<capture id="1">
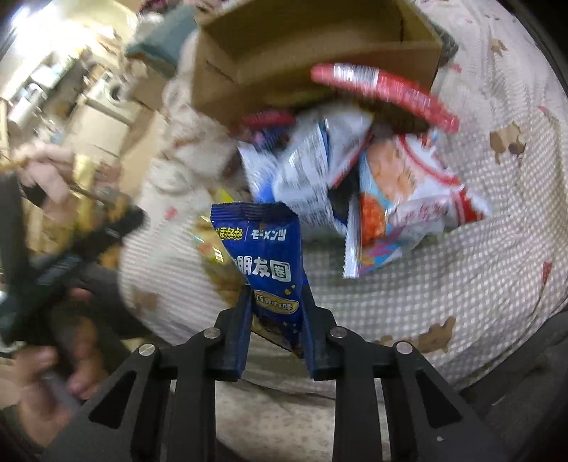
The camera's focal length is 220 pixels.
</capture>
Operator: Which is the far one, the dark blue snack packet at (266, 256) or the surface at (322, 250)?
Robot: The surface at (322, 250).
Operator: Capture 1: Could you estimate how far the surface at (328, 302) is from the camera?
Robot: 17.9 cm.
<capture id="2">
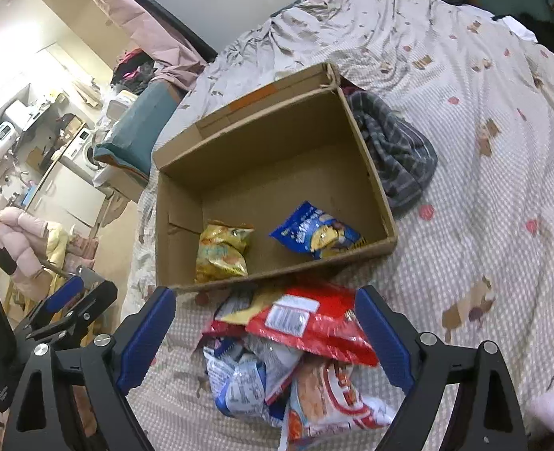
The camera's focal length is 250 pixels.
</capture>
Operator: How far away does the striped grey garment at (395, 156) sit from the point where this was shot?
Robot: 28.2 cm.
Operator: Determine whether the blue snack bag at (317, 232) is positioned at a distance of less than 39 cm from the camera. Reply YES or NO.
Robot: YES.
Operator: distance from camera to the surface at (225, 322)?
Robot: 24.4 cm.
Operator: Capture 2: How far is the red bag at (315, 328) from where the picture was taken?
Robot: 17.9 cm.
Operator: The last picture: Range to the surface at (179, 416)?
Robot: 24.8 cm.
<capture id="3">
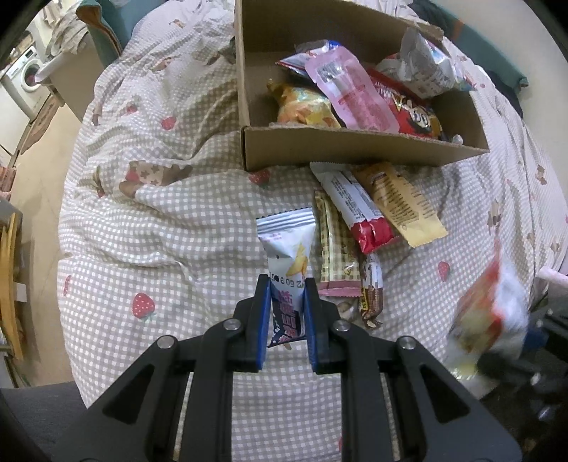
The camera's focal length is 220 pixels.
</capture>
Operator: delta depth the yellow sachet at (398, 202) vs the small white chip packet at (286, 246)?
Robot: 7.9 cm.
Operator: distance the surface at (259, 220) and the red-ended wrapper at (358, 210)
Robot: 9.8 cm.
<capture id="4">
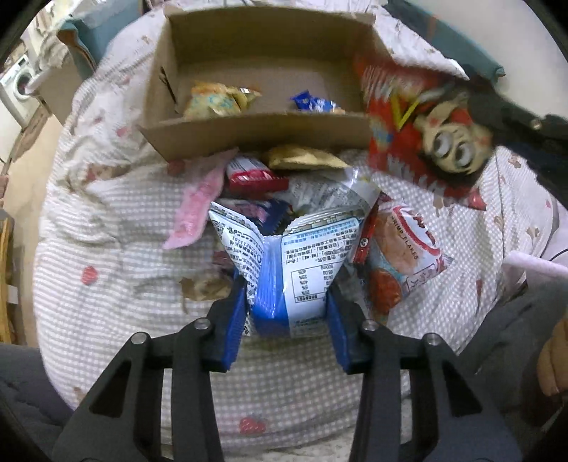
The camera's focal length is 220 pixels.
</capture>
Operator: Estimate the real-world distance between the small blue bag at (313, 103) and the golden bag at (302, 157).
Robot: 11.5 cm.
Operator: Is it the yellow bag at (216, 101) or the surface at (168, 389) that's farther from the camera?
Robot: The yellow bag at (216, 101).
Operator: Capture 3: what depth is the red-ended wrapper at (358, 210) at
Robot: 17.1 cm.
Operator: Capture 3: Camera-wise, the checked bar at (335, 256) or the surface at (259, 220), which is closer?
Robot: The surface at (259, 220).
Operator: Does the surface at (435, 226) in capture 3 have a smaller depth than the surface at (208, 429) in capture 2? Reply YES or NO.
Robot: YES.
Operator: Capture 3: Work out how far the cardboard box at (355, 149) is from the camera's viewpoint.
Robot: 16.6 cm.
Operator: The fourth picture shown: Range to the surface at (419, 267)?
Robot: 15.2 cm.
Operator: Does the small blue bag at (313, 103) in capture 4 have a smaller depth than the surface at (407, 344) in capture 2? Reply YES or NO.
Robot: NO.
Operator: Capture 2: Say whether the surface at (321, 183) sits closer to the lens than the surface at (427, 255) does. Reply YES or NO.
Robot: NO.
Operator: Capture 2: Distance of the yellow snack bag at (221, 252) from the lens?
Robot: 31.5 cm.
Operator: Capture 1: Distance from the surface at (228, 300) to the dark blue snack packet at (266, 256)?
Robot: 13.8 cm.
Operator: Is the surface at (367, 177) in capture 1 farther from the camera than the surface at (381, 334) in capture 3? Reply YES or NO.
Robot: NO.
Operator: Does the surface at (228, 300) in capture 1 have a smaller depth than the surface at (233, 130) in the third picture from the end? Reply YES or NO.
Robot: YES.
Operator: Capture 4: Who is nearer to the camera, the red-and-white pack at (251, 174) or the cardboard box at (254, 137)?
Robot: The red-and-white pack.
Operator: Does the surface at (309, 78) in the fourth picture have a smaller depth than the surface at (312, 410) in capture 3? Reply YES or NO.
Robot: NO.
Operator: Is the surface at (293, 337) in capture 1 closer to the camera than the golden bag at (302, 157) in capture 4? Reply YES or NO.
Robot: YES.
